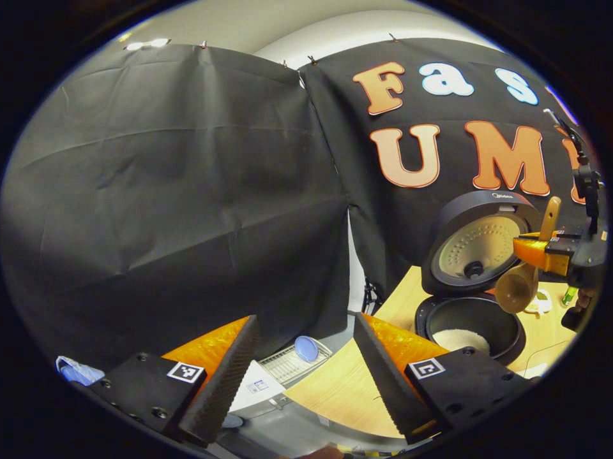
(1) Which of these is closer to the viewer: the wooden table located at (338,382) or the spot at (205,275)?
Solution: the wooden table located at (338,382)
(2) Depth reading at the spot at (407,339)?
Solution: 95 mm
(3) How far from the camera would you say the spot at (348,205) is?
Solution: 1082 mm
